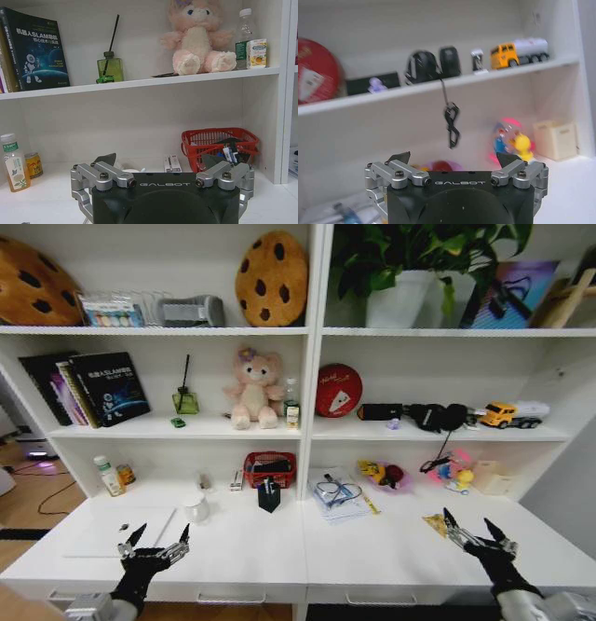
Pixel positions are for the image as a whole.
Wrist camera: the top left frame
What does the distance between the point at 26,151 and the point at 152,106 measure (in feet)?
2.013

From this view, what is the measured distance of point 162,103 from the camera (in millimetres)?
763

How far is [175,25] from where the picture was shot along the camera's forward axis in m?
0.631

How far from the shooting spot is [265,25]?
52.8 centimetres

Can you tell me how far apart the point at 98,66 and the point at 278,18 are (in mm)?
591

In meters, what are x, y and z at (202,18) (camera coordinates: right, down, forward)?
(0.170, -0.310, 0.589)

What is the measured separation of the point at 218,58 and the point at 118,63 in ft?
1.192

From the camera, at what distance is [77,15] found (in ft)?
2.345

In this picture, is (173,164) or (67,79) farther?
(67,79)

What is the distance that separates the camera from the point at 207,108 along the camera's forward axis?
2.471 ft

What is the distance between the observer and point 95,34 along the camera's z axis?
72.7 centimetres

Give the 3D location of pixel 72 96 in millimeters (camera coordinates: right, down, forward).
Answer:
(-294, -70, 691)

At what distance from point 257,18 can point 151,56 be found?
14.77 inches

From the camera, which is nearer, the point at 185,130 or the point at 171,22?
the point at 171,22

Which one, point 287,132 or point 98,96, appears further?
point 98,96

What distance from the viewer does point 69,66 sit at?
2.491ft

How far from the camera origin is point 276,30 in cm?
47.8

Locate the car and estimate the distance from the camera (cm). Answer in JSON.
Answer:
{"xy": [105, 79], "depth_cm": 56.3}
